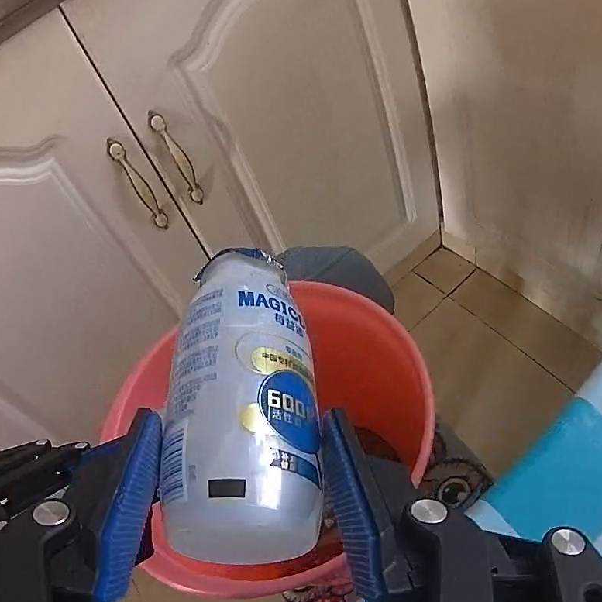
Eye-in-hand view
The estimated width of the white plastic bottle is 3.8 cm.
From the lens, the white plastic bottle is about 10.5 cm away.
